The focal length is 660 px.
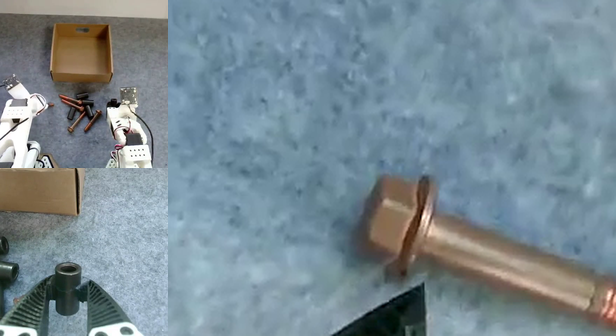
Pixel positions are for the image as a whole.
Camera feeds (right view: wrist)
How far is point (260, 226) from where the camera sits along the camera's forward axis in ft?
0.410

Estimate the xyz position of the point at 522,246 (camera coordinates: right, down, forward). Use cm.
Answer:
(2.4, 1.5, 12.2)

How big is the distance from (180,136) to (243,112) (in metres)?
0.012

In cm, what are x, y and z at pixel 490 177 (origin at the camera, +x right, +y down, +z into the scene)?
(1.8, 0.2, 12.4)

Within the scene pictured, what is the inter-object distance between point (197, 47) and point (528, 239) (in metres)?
0.069

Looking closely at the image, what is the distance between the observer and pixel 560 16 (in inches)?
4.68

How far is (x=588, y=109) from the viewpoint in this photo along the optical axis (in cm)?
12.2

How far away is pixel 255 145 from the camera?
0.122m

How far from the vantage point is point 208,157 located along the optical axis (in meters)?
0.123

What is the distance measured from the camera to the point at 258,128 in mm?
122

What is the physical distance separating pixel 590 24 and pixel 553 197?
33mm

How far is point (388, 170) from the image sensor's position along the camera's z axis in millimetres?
124

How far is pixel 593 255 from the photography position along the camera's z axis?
0.127 meters

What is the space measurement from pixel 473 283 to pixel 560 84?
4.1 cm
